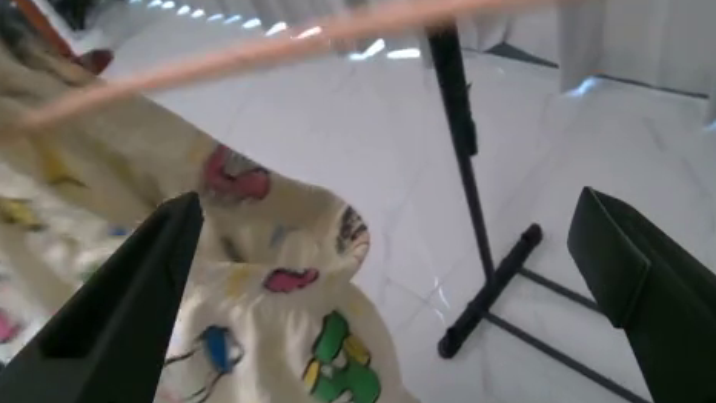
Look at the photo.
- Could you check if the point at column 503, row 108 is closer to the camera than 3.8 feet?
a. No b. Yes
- a.
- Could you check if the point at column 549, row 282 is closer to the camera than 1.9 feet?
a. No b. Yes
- a.
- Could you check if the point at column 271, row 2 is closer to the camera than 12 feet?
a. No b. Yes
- b.
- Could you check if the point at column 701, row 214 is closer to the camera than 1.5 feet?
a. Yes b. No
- b.
